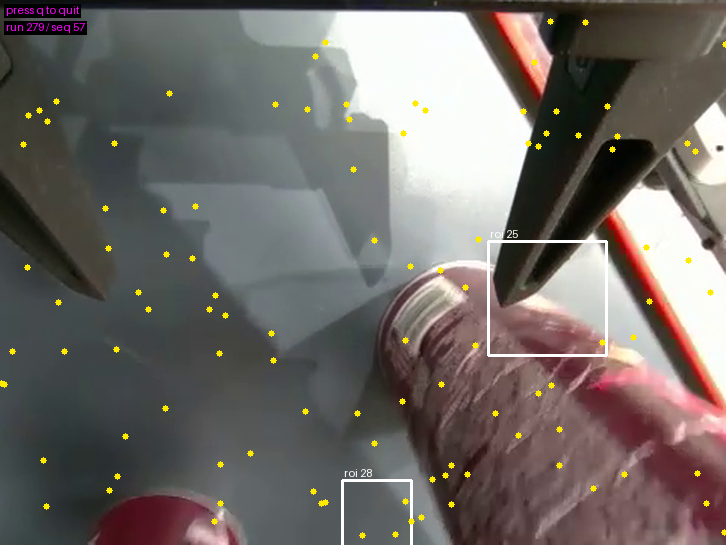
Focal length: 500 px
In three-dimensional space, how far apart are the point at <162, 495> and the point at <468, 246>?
Roughly 6.6 in.
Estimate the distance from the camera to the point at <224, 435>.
Roughly 8.2 in.
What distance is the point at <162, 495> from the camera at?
Roughly 8.1 in.
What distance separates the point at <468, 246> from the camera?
Roughly 8.0 in.
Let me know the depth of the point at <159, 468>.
Roughly 8.1 in.
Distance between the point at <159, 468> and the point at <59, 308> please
Roughly 3.1 in.
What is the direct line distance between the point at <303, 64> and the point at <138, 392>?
Roughly 5.8 in.
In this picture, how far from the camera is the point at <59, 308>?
Roughly 7.4 in.
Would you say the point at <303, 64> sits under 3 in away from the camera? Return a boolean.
False
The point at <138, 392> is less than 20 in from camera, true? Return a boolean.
True
